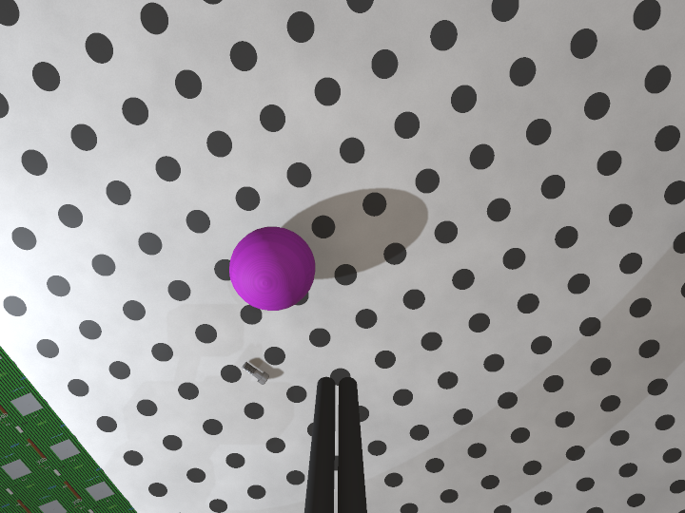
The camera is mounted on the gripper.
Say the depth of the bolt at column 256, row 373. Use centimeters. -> Its depth is about 27.9 cm.
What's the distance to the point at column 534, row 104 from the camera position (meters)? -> It's 0.232 m away.
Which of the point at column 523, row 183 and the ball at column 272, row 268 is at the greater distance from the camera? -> That's the point at column 523, row 183.
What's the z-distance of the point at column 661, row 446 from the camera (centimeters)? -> Depth: 31.5 cm.
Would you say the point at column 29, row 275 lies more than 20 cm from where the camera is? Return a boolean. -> true
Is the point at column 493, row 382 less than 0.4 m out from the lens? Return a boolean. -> true
